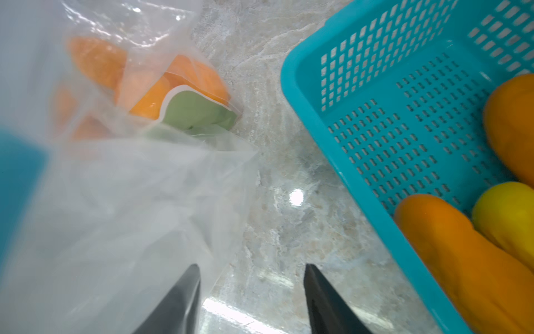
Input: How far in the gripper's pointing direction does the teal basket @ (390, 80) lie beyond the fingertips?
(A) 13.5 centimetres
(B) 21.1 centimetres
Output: (B) 21.1 centimetres
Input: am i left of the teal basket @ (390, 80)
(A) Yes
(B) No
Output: (A) Yes
